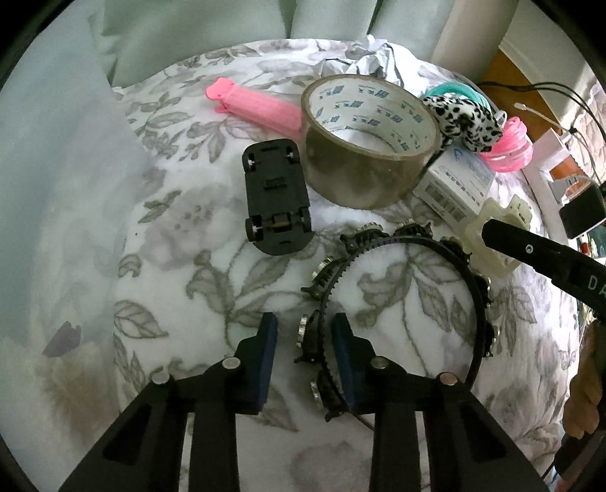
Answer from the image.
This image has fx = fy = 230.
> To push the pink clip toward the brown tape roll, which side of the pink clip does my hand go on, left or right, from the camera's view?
left
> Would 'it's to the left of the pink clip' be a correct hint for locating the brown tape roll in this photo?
no
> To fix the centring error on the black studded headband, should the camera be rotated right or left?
right
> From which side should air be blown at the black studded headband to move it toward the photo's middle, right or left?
right
